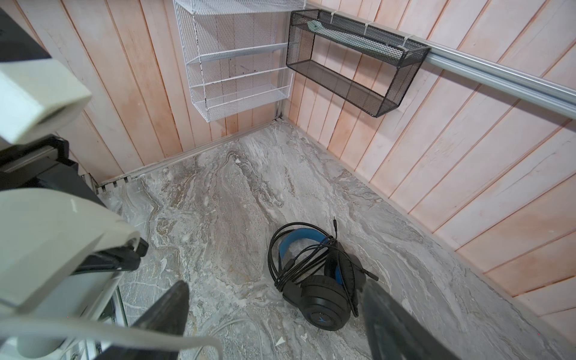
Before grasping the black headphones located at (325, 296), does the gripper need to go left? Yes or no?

no

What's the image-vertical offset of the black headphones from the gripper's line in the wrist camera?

25.5 centimeters down

